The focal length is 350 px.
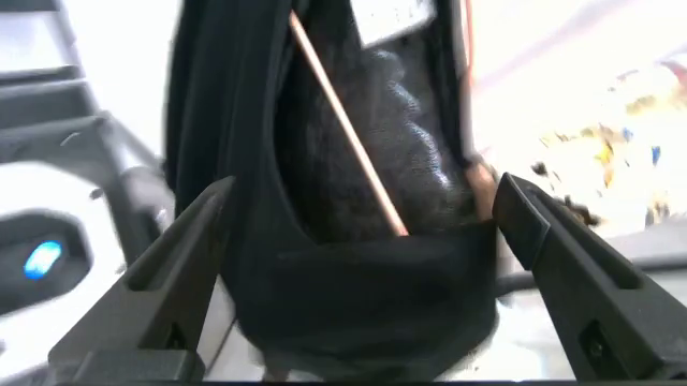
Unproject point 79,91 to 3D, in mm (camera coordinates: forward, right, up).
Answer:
(281, -213, 82)

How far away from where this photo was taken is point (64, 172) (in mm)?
266

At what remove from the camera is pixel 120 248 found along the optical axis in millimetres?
265

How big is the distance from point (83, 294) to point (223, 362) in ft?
1.902

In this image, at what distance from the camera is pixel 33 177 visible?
0.256 m

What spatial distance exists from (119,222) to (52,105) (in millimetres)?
110

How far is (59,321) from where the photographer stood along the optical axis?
0.241 meters

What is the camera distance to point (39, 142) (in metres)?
0.273

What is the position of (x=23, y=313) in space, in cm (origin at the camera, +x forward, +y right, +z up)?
(23.6, -21.8, -8.4)

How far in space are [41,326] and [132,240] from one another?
0.078 metres

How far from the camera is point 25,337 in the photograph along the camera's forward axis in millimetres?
233

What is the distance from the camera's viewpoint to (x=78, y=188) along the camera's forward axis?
26.5cm

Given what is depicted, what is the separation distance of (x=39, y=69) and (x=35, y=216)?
4.38 inches

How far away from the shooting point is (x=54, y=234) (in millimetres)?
259

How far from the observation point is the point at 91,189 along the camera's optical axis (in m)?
0.268

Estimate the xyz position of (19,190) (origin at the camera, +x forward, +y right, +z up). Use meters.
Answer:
(0.252, -0.235, 0.001)
